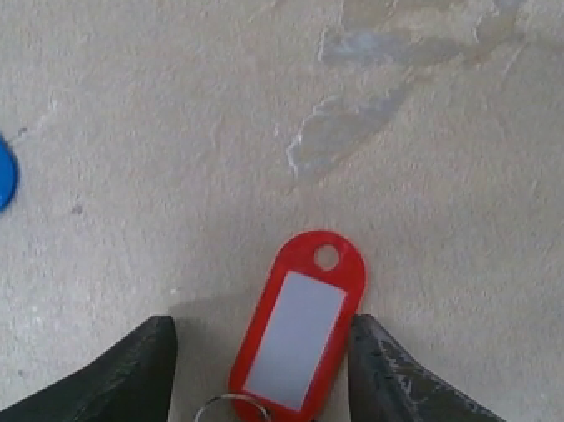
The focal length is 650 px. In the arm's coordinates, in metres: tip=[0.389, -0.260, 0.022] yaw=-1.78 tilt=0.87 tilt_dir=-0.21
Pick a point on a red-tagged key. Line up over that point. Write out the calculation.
Red-tagged key: pixel (290, 358)
Spot straight below the gripper: (261, 329)
Offset right in the picture ~ 0.007 m
Offset up in the picture ~ -0.007 m
Picture right, in the arm's axes = (cos(yaw), sin(yaw)) = (cos(-1.78), sin(-1.78)) = (-0.208, -0.978)
Picture up, in the arm's axes = (-sin(yaw), cos(yaw)) = (0.978, -0.208)
Move = offset right * picture right + offset up * picture up = 0.007 * (-0.208, -0.978) + (-0.007) * (0.978, -0.208) = (-0.008, -0.005) m
Goal = tip + move = (0.389, -0.260) + (-0.008, -0.005) = (0.381, -0.265) m
Length of the move = sqrt((-0.008)**2 + (-0.005)**2) = 0.009 m
Lined up before moving (within 0.02 m)? 0.009 < 0.02, so yes
